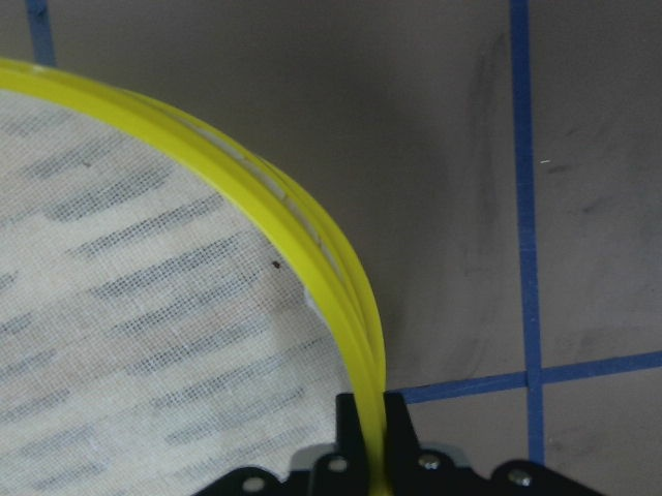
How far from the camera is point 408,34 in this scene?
9.69 inches

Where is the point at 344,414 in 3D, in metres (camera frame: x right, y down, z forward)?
(0.002, 0.051, 0.142)

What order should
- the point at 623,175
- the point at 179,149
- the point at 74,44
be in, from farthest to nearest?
the point at 623,175 → the point at 74,44 → the point at 179,149

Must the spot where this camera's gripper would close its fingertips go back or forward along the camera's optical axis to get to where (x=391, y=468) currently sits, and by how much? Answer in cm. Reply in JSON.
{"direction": "back", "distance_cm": 4.2}

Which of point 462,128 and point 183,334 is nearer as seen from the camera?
point 183,334

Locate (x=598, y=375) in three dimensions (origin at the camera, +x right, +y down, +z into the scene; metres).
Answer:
(0.155, 0.078, 0.283)

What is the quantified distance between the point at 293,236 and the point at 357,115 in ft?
0.495

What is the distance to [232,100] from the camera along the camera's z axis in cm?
24.4

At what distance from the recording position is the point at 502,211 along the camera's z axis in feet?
0.866

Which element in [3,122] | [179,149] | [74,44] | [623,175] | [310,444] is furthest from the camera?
[623,175]

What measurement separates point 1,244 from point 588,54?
0.281 m

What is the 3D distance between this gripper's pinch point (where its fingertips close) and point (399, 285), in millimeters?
114

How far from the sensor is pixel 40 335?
153 mm

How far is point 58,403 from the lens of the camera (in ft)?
0.520

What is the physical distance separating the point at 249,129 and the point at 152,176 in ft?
0.374

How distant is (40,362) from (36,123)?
0.077 metres

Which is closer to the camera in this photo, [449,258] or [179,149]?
[179,149]

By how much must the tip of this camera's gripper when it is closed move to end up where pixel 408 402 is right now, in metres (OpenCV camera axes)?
(0.030, 0.031, 0.116)

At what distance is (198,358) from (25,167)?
0.077 meters

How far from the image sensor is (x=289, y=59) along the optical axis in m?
0.243

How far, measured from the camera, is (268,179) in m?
0.126

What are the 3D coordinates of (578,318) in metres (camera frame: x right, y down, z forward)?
(0.140, 0.043, 0.277)

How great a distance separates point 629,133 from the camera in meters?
0.264

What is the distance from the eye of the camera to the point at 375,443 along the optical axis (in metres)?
0.132

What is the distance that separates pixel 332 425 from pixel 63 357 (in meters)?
0.091

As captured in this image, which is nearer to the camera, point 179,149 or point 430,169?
point 179,149

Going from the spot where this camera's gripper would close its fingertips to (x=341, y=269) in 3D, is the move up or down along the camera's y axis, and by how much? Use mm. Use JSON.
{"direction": "up", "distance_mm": 53}
